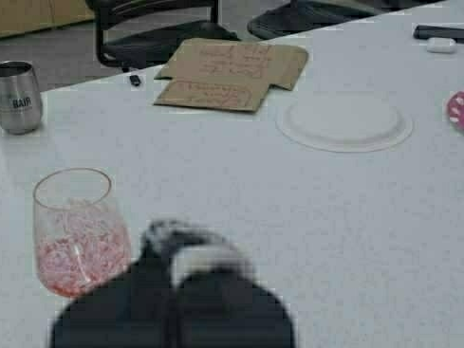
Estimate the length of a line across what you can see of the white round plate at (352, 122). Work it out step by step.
Real size ≈ 20.9 cm
Opposite edges: (277, 122), (412, 122)
Size in the image = 412 − 277 = 135 px
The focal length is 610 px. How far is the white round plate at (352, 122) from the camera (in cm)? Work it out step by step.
Depth = focal length × real size / size in the image = 610 × 20.9 / 135 = 94.4 cm
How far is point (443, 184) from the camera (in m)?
0.806
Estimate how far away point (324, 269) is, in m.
0.677
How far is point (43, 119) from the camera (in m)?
1.018
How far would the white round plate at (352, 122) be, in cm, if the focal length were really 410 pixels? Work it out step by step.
Depth = focal length × real size / size in the image = 410 × 20.9 / 135 = 63.5 cm
